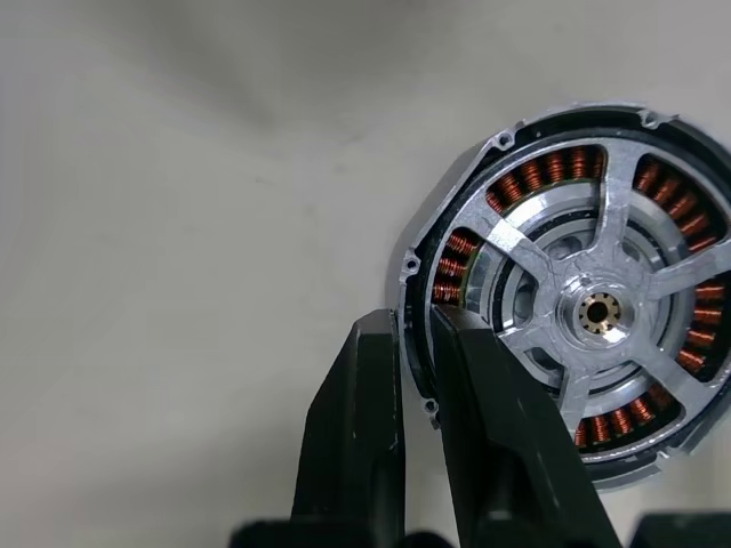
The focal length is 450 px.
How far back from the lens is the spot at pixel (206, 198)? Write numbers in words.
Twelve centimetres.
Identify whichever of the spot at pixel (300, 287) and the spot at pixel (514, 395) lies farther from the camera.
The spot at pixel (300, 287).
Can you tell how far the spot at pixel (464, 211) is from the camera? Write numbers in words.
Eleven centimetres.
Estimate the real-world distance between the spot at pixel (464, 211) and the spot at pixel (206, 198). Write numbers in words.
Seven centimetres.
Estimate depth: the spot at pixel (435, 274). Write numbers in words.
Eleven centimetres.
Range to the spot at pixel (609, 394)? Write numbers in words.
Twelve centimetres.
The spot at pixel (609, 394) and the spot at pixel (300, 287): distance? Write numbers in words.
Nine centimetres.
The spot at pixel (706, 135) is how far from the camera? Write numbers in words.
Eleven centimetres.
